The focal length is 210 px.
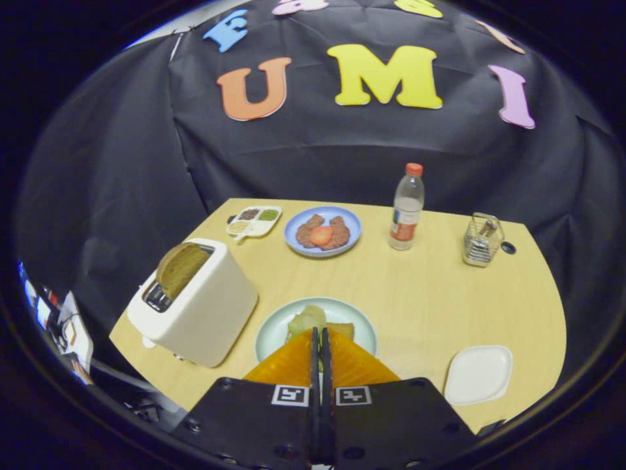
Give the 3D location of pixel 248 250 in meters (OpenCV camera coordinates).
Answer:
(-0.179, 0.050, 0.559)

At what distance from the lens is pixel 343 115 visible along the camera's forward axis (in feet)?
1.944

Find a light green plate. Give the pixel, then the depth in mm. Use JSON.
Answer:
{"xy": [358, 326], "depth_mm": 311}

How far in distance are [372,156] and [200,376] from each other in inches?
33.12

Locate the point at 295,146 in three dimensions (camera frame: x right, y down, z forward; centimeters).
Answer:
(-6.8, -37.3, 70.9)

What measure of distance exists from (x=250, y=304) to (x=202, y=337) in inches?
5.34

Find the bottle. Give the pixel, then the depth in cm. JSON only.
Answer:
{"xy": [406, 209], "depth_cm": 40.0}

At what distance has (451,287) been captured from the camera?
0.350m

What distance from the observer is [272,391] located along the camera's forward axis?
57 millimetres

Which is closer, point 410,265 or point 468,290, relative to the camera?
point 468,290

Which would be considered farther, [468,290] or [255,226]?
[255,226]

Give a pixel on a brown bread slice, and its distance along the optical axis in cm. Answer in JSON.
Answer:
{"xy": [180, 268], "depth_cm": 26.1}

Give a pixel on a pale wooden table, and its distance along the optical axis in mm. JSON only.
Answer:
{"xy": [424, 300], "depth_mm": 342}

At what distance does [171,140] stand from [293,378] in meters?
1.038

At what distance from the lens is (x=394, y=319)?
0.323 m

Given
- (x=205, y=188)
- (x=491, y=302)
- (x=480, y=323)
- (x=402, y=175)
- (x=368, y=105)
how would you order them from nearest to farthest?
(x=480, y=323) → (x=491, y=302) → (x=368, y=105) → (x=402, y=175) → (x=205, y=188)

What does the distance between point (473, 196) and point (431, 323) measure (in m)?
0.605

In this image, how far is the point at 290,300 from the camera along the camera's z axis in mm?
400

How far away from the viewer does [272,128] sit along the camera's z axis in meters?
0.678

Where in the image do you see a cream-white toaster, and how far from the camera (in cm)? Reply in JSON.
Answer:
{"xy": [199, 312], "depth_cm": 24.9}

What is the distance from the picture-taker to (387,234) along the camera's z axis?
0.533 m

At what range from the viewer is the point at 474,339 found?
0.238m
